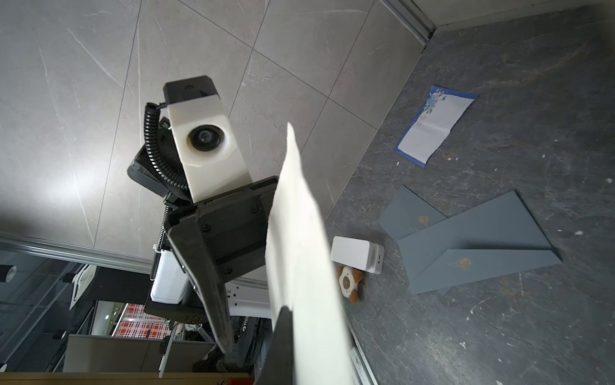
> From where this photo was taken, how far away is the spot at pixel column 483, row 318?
approximately 33.8 centimetres
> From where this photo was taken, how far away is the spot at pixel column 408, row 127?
approximately 57.8 centimetres
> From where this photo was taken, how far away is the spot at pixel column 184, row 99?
approximately 12.5 centimetres
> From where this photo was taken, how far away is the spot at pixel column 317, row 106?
approximately 67.3 centimetres
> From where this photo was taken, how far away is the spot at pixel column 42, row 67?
approximately 48.2 centimetres
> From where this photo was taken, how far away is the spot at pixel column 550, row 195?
approximately 31.3 centimetres
